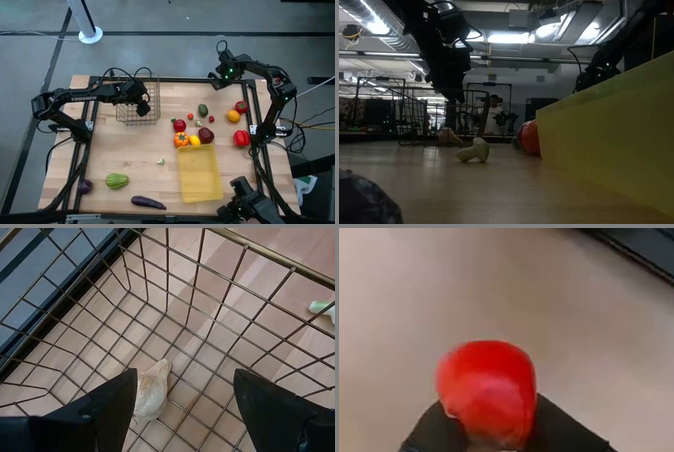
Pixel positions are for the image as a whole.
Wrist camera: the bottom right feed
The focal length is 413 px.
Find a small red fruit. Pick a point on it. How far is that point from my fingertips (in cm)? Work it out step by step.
Where the fingertips would meet: at (486, 417), depth ≈ 10.9 cm
Small red fruit: at (485, 393), depth ≈ 8.9 cm
Ahead = object depth − fingertip depth = 8.9 − 10.9 = -2.0 cm
Right of the fingertips ≈ -0.2 cm
Down from the fingertips ≈ -0.9 cm
Straight-line distance = √(ahead² + right² + down²) = √((-2.0)² + (-0.2)² + (-0.9)²) = 2.2 cm
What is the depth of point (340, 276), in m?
0.156
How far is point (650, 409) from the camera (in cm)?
15.0
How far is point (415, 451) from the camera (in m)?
0.074
